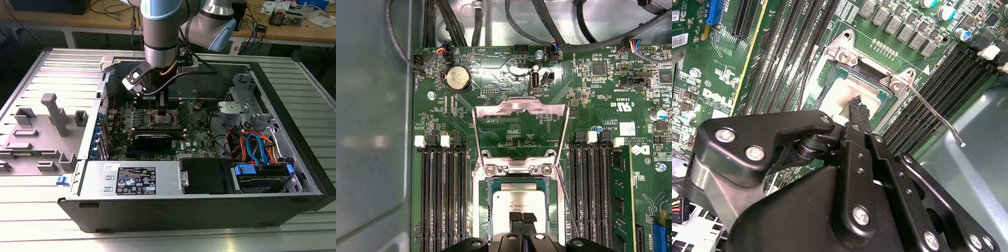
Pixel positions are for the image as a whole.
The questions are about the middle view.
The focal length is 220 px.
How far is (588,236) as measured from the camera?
0.571 feet

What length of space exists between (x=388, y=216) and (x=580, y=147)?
154 millimetres

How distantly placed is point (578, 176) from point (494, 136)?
78mm

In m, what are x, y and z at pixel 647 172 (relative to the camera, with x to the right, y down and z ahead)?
(0.121, 0.040, 0.180)

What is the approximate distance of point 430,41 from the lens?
0.208m

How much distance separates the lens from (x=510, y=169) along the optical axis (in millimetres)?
177

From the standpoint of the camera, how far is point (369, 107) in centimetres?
13.5

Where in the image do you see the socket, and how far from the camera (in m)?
(490,215), 0.176 m

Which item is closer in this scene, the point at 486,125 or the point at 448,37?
the point at 486,125

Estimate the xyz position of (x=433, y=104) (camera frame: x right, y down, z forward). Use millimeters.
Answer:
(-62, -19, 189)

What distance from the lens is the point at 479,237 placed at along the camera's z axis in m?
0.176

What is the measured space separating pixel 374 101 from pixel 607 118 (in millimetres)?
179

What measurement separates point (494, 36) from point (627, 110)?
0.456ft

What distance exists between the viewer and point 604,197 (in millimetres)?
175

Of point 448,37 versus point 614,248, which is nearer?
point 614,248

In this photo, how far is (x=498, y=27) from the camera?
8.25 inches

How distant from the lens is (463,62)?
19.2cm

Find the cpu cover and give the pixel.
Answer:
(519, 107)

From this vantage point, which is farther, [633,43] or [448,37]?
[448,37]
